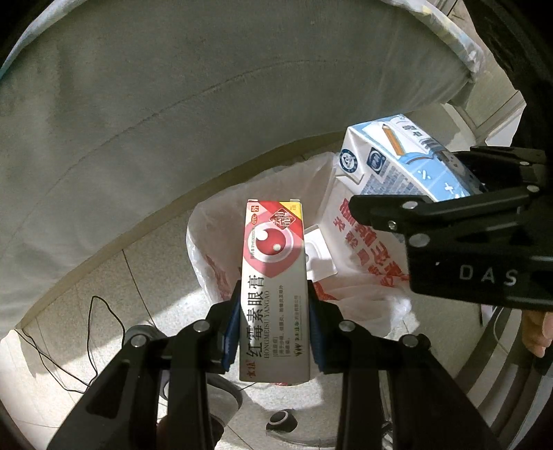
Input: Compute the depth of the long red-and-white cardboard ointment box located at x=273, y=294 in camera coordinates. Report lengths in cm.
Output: 10 centimeters
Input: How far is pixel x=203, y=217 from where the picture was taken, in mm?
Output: 215 millimeters
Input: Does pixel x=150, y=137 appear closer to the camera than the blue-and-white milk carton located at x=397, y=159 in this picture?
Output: No
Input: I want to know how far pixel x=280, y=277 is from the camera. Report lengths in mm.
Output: 103 millimeters
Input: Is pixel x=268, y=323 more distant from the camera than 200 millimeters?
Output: No
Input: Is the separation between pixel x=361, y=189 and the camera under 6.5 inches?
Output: Yes
